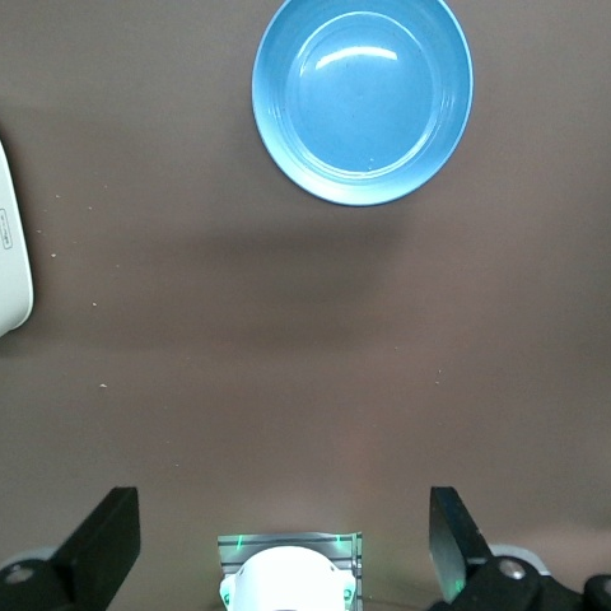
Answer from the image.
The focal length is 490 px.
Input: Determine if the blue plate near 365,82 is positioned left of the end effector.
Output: no
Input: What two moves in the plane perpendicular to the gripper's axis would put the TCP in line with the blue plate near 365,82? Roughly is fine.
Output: right 5 centimeters; up 25 centimeters
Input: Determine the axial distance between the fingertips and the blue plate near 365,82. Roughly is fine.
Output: 31 centimeters
